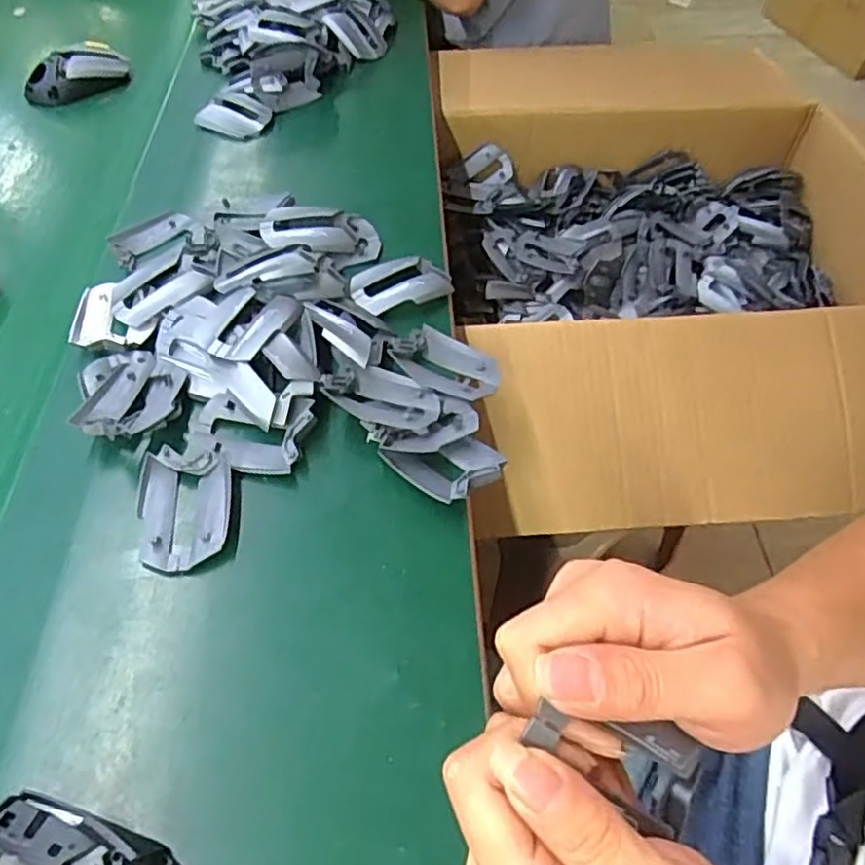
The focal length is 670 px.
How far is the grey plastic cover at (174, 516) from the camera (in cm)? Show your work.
Edges: (167, 445), (167, 575)
True size: about 8.3 cm
Size in the image = 575 - 445 = 130 px
Depth = focal length * true size / size in the image = 670 * 8.3 / 130 = 42.8 cm
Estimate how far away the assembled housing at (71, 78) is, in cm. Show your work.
Edges: (24, 91), (129, 61)
True size: about 12.7 cm
Size in the image = sqrt((129 - 24)^2 + (91 - 61)^2) = 109 px
Depth = focal length * true size / size in the image = 670 * 12.7 / 109 = 78.1 cm
